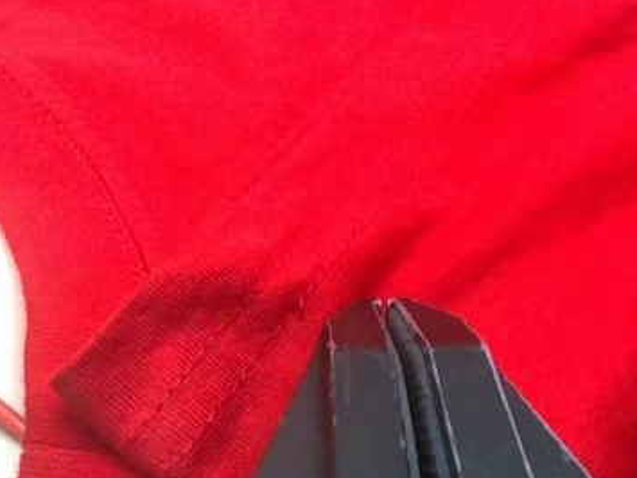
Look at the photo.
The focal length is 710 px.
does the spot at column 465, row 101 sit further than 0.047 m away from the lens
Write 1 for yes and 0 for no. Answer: 1
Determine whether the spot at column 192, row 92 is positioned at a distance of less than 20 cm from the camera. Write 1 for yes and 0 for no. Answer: 1
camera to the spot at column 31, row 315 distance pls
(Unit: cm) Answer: 10.2 cm
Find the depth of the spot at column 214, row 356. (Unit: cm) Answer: 9.3 cm
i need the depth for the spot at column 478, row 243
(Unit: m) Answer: 0.102 m
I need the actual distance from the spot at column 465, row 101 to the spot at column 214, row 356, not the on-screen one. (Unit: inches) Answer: 2.2 in
